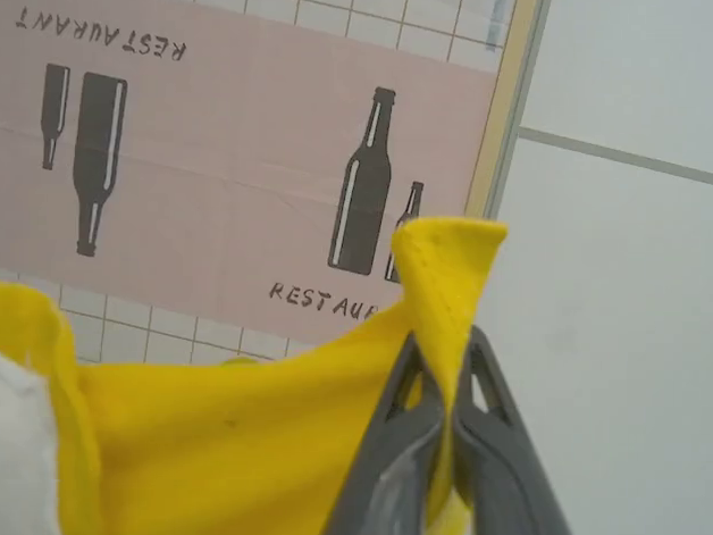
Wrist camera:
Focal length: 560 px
**Question:** How far does point (562, 43) lie from the point of view of this shot? Answer in millimeters. Tell me briefly.
**Answer:** The camera is separated from point (562, 43) by 604mm.

**Question:** how far between point (41, 84) and point (244, 337)
Answer in millimeters. Tell me briefly.
**Answer:** The 3D distance between point (41, 84) and point (244, 337) comes to 328mm.

**Question:** From the camera, how far is point (410, 191)? Answer in millimeters. Use a full sentence.
**Answer:** The distance from the camera to point (410, 191) comes out to 574mm.

